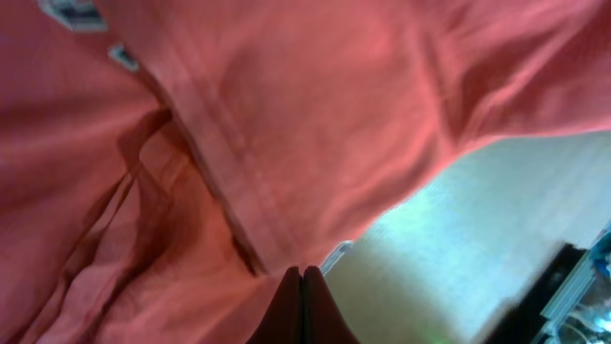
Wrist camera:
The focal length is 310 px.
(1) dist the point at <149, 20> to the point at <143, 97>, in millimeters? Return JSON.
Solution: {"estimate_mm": 32}
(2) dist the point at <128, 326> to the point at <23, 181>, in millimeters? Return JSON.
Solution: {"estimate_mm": 81}
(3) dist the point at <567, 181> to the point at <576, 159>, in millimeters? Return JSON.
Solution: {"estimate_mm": 26}
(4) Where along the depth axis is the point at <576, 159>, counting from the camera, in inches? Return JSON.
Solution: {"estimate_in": 13.3}
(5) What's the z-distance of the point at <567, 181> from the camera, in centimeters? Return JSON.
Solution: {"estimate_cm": 33.9}
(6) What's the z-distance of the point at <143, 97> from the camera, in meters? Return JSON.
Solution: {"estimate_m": 0.136}
